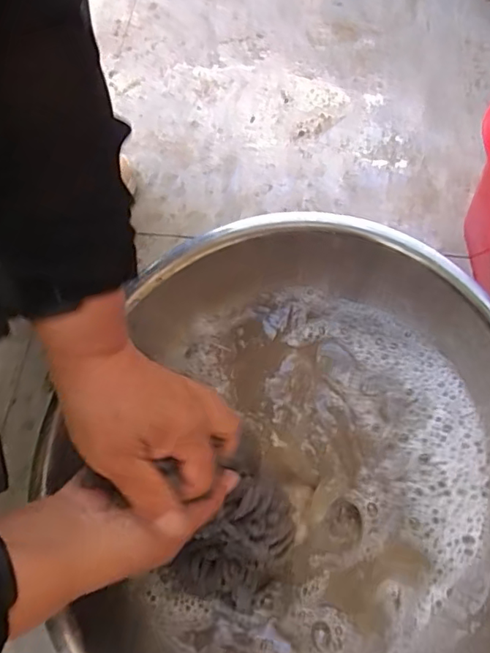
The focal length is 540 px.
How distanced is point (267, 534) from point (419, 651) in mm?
150

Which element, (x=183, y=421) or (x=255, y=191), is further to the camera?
(x=255, y=191)

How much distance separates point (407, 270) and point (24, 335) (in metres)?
0.399

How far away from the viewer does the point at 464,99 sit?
580mm

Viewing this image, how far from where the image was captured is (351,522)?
0.473 meters

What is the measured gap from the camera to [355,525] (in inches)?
18.55

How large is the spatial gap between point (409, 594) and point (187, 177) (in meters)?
0.469

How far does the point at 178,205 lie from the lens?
61.5 centimetres

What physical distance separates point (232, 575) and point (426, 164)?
17.30 inches

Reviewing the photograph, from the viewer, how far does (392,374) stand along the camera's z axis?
1.636 ft

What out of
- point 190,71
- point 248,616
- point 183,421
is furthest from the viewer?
point 190,71

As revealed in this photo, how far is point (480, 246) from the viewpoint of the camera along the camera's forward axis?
525 millimetres

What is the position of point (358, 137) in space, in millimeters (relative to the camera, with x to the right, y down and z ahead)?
(136, -226, 590)

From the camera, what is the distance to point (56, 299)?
297 millimetres

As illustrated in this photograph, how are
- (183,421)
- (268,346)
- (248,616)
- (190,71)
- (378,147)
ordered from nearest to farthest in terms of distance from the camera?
(183,421)
(248,616)
(268,346)
(378,147)
(190,71)

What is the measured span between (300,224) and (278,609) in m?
0.312

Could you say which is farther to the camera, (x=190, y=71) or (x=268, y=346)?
(x=190, y=71)

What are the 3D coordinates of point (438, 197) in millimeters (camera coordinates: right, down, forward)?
(219, -147, 560)

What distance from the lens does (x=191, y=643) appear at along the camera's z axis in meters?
0.471

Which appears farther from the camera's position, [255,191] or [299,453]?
[255,191]

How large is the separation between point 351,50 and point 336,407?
0.446 m

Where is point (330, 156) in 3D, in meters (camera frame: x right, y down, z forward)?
(0.102, -0.202, 0.591)

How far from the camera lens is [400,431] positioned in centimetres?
47.8
